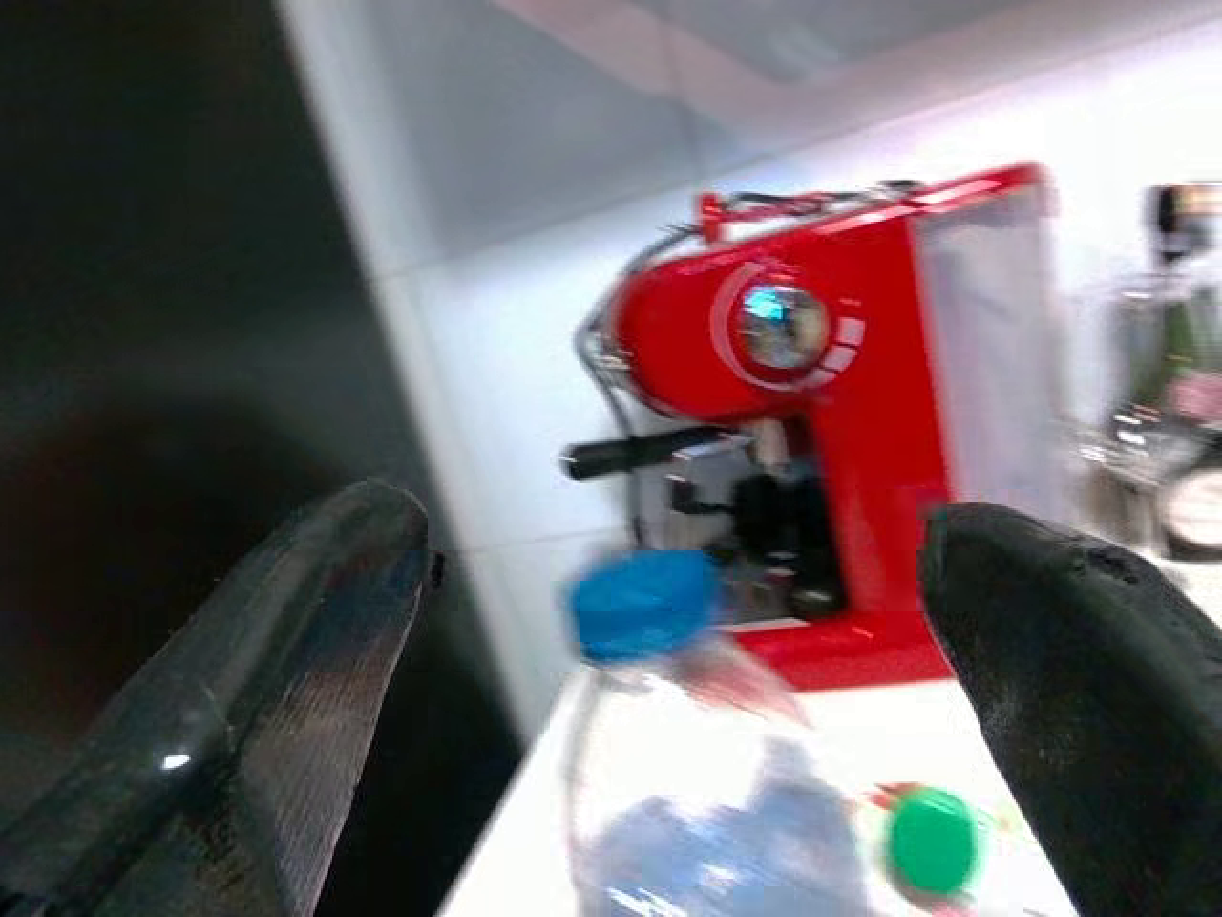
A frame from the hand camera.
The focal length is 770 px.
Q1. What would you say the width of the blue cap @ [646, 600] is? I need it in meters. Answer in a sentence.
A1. The breadth of the blue cap @ [646, 600] is about 0.029 m.

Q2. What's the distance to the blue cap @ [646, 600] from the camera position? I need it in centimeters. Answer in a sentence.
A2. The camera sees the blue cap @ [646, 600] at a depth of 13.8 cm.

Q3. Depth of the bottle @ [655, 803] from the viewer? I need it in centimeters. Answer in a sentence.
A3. The bottle @ [655, 803] appears at a camera distance of 13.3 cm.

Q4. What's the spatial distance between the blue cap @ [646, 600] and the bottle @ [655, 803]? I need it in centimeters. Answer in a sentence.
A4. The straight-line distance between the blue cap @ [646, 600] and the bottle @ [655, 803] is 3.5 cm.

